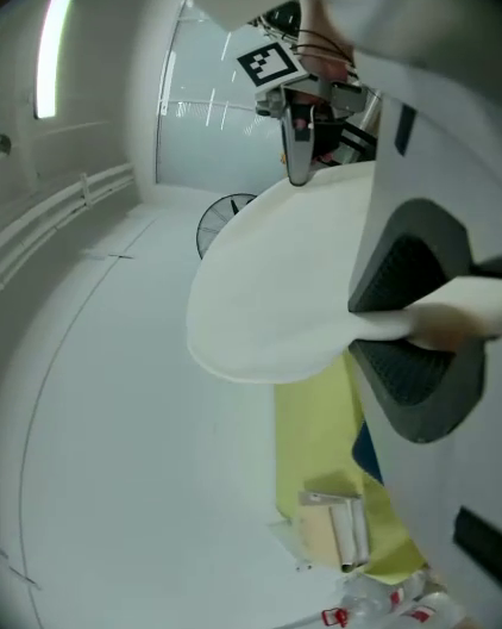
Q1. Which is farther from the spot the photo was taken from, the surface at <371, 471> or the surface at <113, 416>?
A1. The surface at <113, 416>.

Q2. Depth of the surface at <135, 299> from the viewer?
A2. 1.22 meters from the camera.

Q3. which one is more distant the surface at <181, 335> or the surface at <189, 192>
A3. It's the surface at <189, 192>.

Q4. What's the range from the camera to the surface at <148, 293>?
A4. Depth: 1.28 meters.

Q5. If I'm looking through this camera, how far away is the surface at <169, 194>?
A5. Close to 2.22 meters.

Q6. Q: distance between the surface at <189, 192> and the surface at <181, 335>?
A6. Somewhere around 2.17 meters.

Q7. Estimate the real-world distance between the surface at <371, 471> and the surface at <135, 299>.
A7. Estimated: 1.54 meters.

